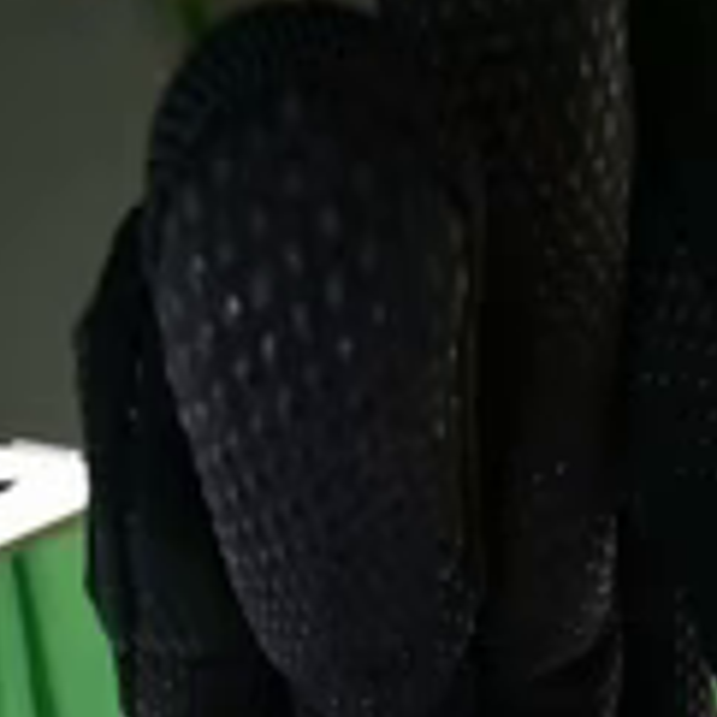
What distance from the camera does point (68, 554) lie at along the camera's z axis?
1.333 metres

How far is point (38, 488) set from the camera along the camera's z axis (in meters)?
0.316

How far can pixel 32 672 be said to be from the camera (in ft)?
4.317

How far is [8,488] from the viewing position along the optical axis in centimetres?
29.9
